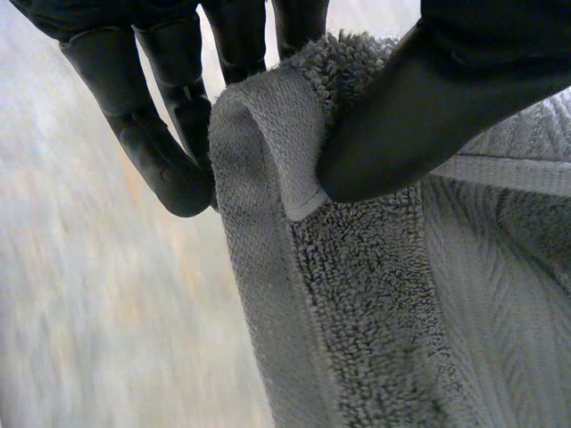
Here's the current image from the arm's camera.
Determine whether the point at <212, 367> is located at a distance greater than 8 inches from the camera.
Yep
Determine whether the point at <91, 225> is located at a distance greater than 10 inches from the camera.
Yep
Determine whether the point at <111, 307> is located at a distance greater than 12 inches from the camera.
Yep
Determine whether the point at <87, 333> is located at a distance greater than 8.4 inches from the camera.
Yep
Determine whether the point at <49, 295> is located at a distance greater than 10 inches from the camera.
Yep
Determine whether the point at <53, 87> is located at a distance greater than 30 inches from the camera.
Nope
